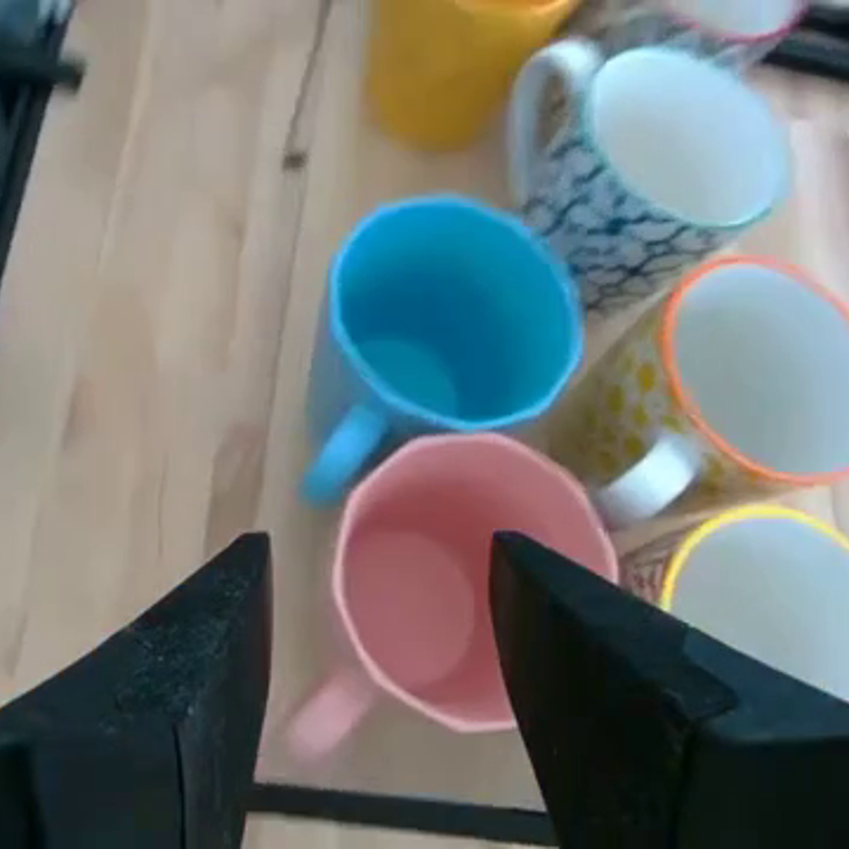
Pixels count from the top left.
Q: You're trying to reach the blue mug seen at (451,340). Move left or right? Tell me briefly.
A: Right for the blue mug seen at (451,340).
Q: How much farther forward along the approach axis is the blue mug seen at (451,340) than the fingertips? Tell me briefly.
A: 8.7 in.
